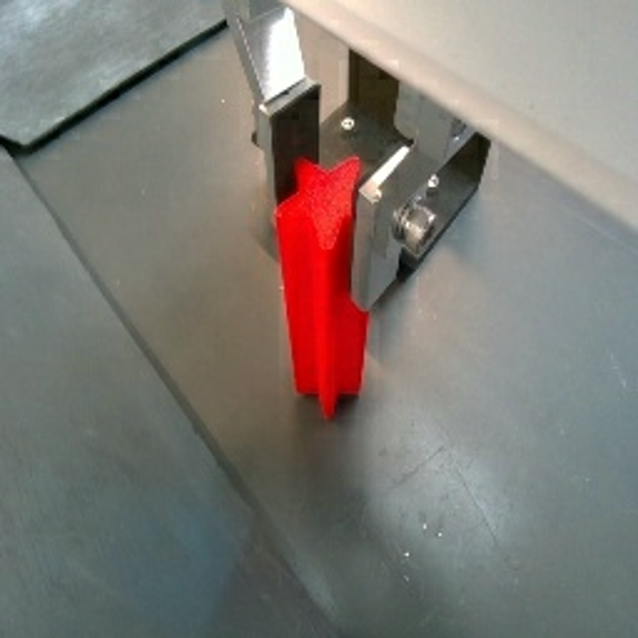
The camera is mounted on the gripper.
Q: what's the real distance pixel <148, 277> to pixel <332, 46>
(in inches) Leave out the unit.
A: 9.6
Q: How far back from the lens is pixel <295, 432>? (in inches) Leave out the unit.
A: 8.2
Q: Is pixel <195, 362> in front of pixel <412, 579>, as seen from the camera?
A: no
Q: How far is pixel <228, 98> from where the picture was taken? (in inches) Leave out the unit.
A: 13.5
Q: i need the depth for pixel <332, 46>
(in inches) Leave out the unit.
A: 14.6
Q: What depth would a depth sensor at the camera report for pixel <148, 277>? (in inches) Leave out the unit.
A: 10.2
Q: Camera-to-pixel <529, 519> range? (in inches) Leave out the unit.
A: 7.1
